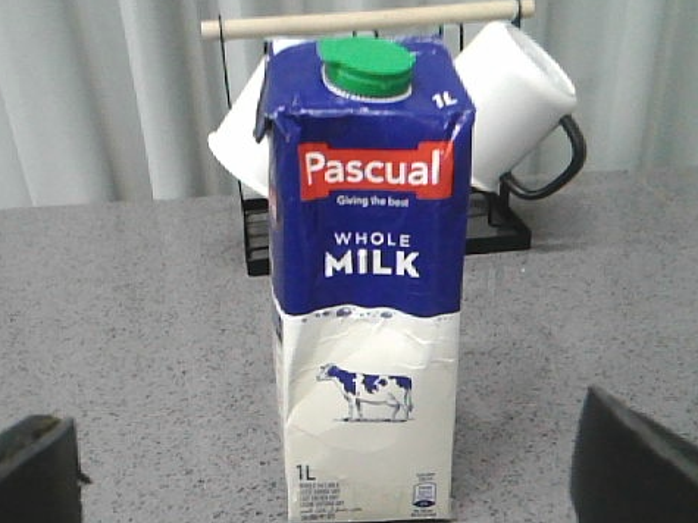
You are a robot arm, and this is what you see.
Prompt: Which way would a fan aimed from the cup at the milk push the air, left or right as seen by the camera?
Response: left

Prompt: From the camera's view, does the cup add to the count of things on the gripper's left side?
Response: no

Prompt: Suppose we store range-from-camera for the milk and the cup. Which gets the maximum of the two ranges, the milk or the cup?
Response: the cup

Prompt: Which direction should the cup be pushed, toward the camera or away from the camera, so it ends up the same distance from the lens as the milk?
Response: toward the camera

